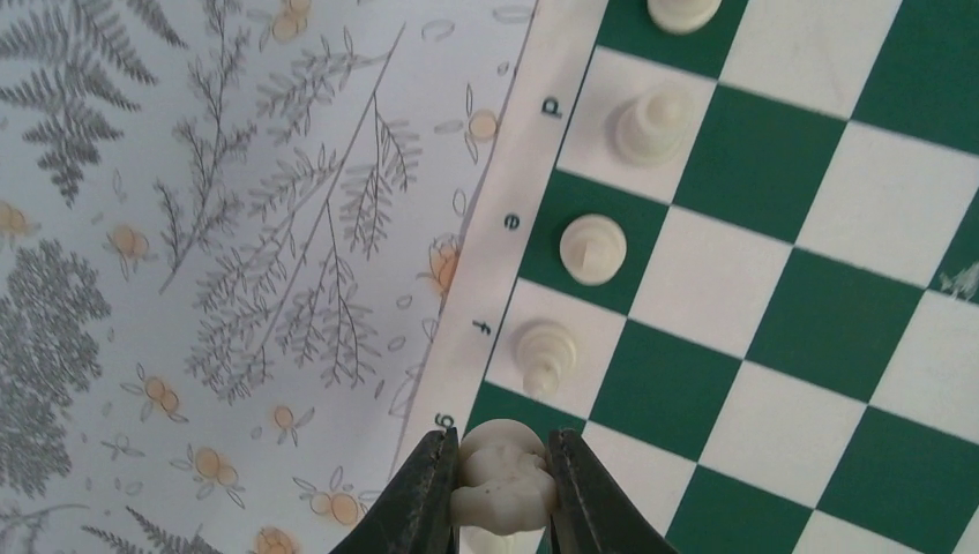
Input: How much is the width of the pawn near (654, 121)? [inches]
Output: Best guess: 0.7 inches.
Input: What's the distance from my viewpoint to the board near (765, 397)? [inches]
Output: It's 6.0 inches away.
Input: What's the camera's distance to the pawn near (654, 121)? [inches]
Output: Depth: 5.6 inches.
